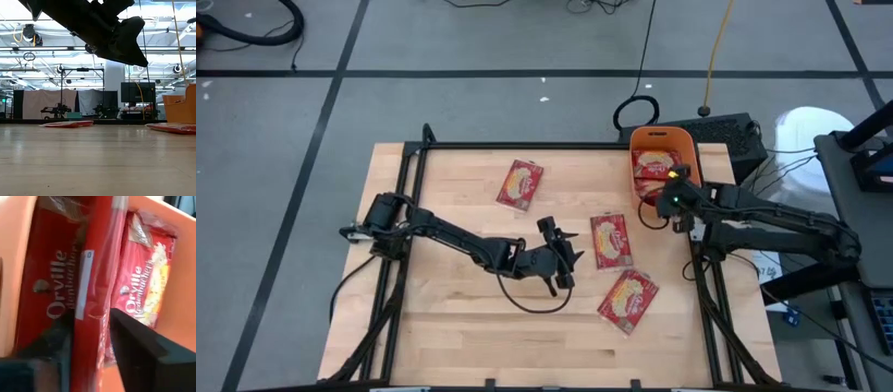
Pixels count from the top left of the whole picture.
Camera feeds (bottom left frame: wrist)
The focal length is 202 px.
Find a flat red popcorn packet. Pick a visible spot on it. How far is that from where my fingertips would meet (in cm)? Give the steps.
Where the fingertips would meet: pixel (91, 316), depth ≈ 10.9 cm
Flat red popcorn packet: pixel (98, 238), depth ≈ 8.6 cm
Forward = object depth − fingertip depth = 8.6 − 10.9 = -2.3 cm
Right of the fingertips ≈ 0.1 cm
Down from the fingertips ≈ -3.7 cm
Distance = √(forward² + right² + down²) = √((-2.3)² + 0.1² + (-3.7)²) = 4.4 cm
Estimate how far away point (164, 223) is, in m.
0.21
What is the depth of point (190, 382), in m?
0.04
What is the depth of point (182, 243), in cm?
24.7
